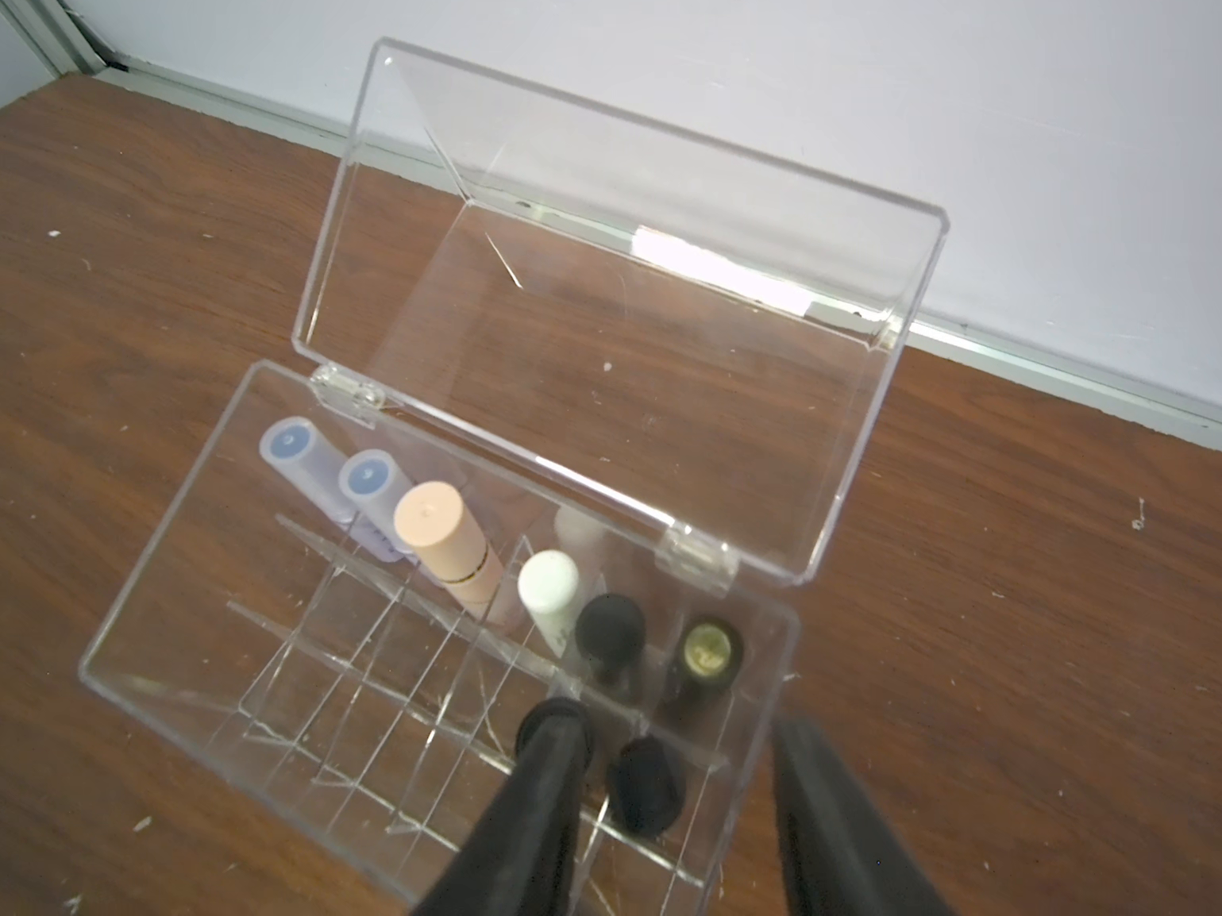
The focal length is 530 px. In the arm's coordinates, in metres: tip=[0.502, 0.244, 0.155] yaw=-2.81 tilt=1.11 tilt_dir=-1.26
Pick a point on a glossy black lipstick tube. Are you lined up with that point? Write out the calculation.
Glossy black lipstick tube: at (647, 790)
Going straight down, the gripper lands at: (641, 782)
Offset right in the image ≈ 0.002 m
Offset up in the image ≈ -0.002 m
Image right, in the arm's axes = (cos(yaw), sin(yaw)) = (cos(-2.81), sin(-2.81)) = (-0.946, -0.326)
Image up, in the arm's axes = (-sin(yaw), cos(yaw)) = (0.326, -0.946)
Move = offset right × image right + offset up × image up = 0.002 × (-0.946, -0.326) + (-0.002) × (0.326, -0.946) = (-0.003, 0.001) m
New position = tip + move = (0.502, 0.244) + (-0.003, 0.001) = (0.499, 0.245) m
Length of the move = √((-0.003)² + 0.001²) = 0.003 m
Lined up (within 0.02 m)? 0.003 < 0.02, so yes
